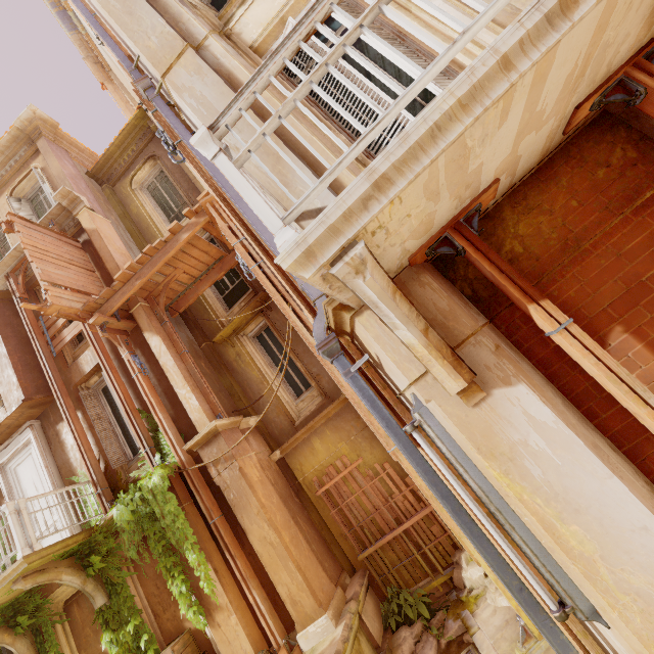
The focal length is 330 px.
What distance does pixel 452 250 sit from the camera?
2.50 m

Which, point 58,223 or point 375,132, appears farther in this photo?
point 58,223

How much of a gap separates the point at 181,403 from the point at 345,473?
4.33 meters

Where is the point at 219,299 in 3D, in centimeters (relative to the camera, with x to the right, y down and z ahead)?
(-345, -87, 1048)

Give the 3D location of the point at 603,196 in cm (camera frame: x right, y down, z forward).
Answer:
(218, -103, 258)

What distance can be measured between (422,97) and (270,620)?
877 cm

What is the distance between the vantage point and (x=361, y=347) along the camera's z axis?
10.9ft

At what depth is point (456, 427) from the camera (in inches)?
94.6

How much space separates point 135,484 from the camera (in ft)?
24.8

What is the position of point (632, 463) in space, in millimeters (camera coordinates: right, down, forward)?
(2172, 971, 2328)

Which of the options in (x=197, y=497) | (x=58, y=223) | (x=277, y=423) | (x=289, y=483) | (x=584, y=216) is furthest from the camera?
(x=58, y=223)

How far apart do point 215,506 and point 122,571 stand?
2693mm

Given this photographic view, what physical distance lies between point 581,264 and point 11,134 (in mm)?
15948

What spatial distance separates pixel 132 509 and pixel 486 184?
28.9 ft

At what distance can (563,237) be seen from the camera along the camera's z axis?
2.64 metres

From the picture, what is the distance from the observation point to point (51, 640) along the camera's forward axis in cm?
750

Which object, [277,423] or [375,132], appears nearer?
[375,132]

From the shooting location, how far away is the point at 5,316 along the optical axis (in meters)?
9.81

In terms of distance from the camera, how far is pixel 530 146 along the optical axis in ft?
7.47

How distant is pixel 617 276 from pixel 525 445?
1.48 m

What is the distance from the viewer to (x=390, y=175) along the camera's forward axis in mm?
1614

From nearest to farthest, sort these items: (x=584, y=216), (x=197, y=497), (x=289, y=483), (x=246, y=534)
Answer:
1. (x=584, y=216)
2. (x=246, y=534)
3. (x=197, y=497)
4. (x=289, y=483)

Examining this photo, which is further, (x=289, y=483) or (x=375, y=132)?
(x=289, y=483)
